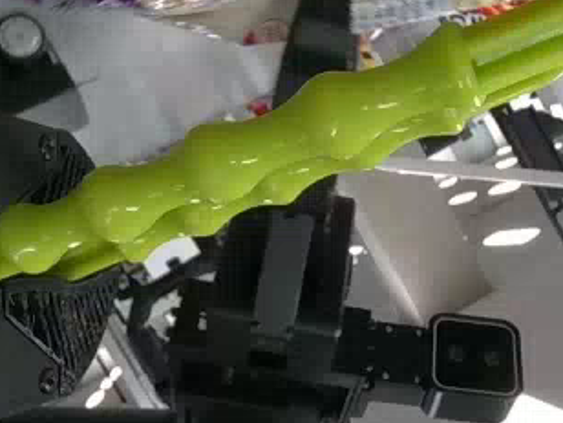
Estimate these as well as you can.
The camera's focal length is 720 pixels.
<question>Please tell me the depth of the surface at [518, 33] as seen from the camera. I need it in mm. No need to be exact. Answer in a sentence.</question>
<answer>Measured from the camera, the surface at [518, 33] is 114 mm away.</answer>
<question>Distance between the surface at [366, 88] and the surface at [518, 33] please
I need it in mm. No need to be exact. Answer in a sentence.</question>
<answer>Taking depth into account, the surface at [366, 88] and the surface at [518, 33] are 26 mm apart.</answer>
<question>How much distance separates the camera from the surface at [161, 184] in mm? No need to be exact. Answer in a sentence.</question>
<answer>The distance from the camera to the surface at [161, 184] is 130 mm.</answer>
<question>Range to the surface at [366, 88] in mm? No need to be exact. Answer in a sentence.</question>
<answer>Measured from the camera, the surface at [366, 88] is 119 mm away.</answer>
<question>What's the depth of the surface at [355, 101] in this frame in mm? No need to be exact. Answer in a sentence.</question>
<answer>The surface at [355, 101] sits 119 mm from the camera.</answer>
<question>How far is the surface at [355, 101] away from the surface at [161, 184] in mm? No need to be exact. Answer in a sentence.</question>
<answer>Measured in 3D, the distance from the surface at [355, 101] to the surface at [161, 184] is 37 mm.</answer>
